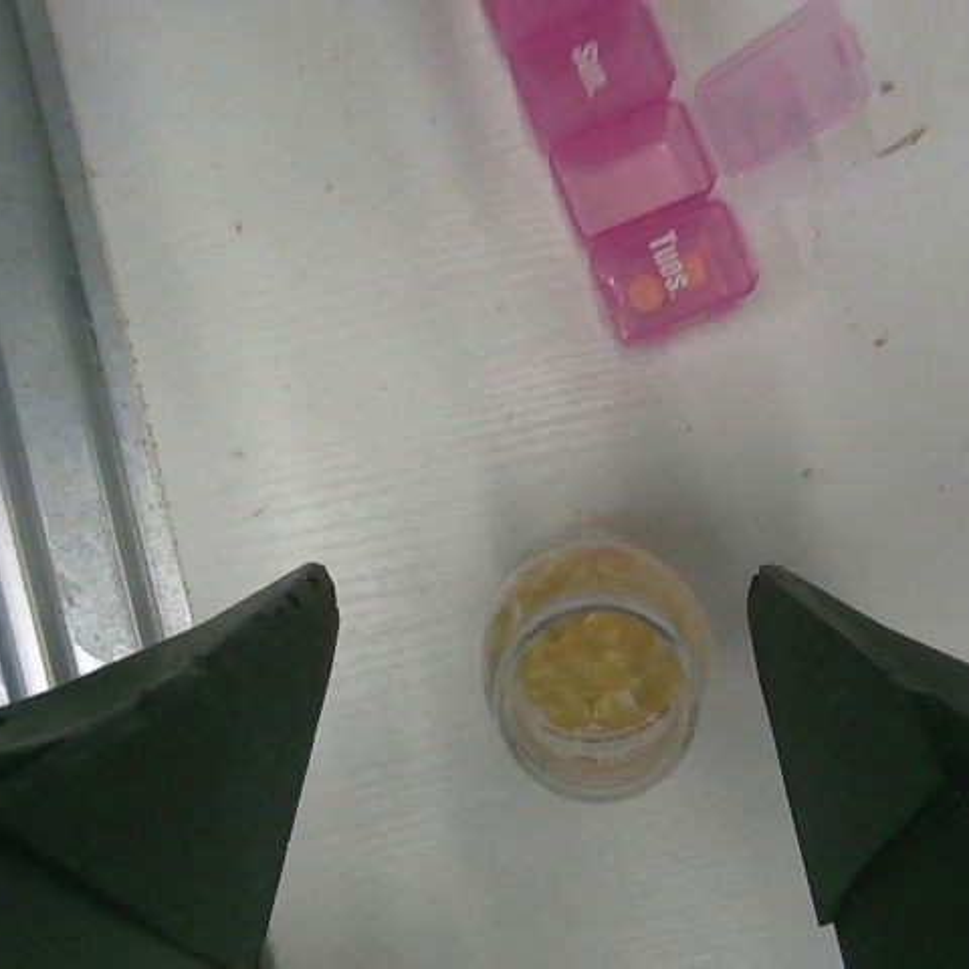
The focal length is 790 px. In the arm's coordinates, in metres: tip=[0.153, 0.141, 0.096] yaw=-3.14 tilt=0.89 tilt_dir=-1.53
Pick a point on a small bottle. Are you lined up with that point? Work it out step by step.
Small bottle: pixel (600, 747)
Where the gripper would land if it went straight down: (546, 579)
Offset right in the picture ≈ 0.011 m
Offset up in the picture ≈ -0.029 m
Picture right, in the arm's axes = (cos(yaw), sin(yaw)) = (cos(-3.14), sin(-3.14)) = (-1.000, -0.002)
Picture up, in the arm's axes = (-sin(yaw), cos(yaw)) = (0.002, -1.000)
Move = offset right * picture right + offset up * picture up = 0.011 * (-1.000, -0.002) + (-0.029) * (0.002, -1.000) = (-0.011, 0.029) m
Goal = tip + move = (0.153, 0.141) + (-0.011, 0.029) = (0.142, 0.170) m
Distance to move = sqrt((-0.011)^2 + 0.029^2) = 0.031 m
Lined up (within 0.02 m)? 0.031 >= 0.02, so no
